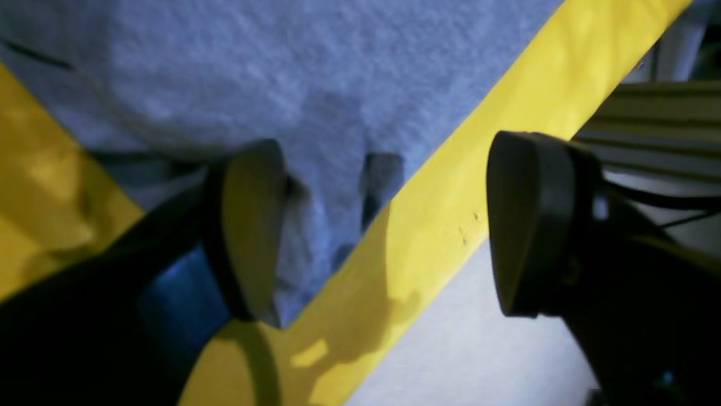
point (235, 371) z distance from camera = 19 centimetres
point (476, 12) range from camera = 19 centimetres
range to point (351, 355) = 21 centimetres
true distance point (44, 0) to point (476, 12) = 16 centimetres
